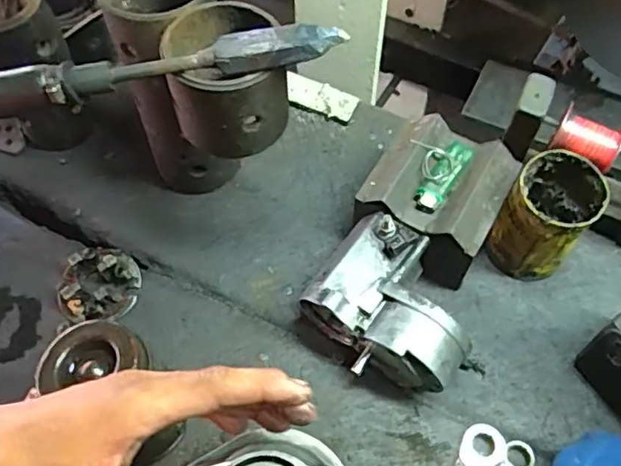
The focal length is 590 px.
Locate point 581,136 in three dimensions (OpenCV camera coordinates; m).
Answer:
(0.233, -0.083, 0.507)

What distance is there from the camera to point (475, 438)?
0.50 meters

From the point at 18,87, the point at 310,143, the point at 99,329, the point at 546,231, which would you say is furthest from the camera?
the point at 310,143

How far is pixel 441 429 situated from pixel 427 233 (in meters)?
0.17

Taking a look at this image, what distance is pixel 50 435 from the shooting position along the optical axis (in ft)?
0.94

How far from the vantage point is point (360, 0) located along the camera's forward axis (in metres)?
0.74

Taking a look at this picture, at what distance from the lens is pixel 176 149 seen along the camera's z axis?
0.56 metres

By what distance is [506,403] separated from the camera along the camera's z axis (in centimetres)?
51.9

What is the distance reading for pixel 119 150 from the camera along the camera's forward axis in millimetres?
672

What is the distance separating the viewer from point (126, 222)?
0.62 meters

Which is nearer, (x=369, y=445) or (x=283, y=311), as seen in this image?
(x=369, y=445)

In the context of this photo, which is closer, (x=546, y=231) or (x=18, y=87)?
(x=18, y=87)

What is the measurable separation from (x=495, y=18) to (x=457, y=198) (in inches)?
67.50

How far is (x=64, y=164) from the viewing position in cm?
66.6

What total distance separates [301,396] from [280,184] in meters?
0.37

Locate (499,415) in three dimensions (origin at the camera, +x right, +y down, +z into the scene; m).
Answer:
(0.166, 0.160, 0.514)

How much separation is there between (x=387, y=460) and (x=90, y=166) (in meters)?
0.44

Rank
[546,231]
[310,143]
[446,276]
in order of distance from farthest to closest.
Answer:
1. [310,143]
2. [446,276]
3. [546,231]

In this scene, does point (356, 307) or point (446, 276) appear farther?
point (446, 276)

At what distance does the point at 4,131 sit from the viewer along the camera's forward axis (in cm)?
66.9

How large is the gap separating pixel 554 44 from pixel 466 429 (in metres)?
1.08

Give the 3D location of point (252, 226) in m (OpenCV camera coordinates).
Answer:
(-0.059, -0.007, 0.618)

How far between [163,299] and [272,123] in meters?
0.24
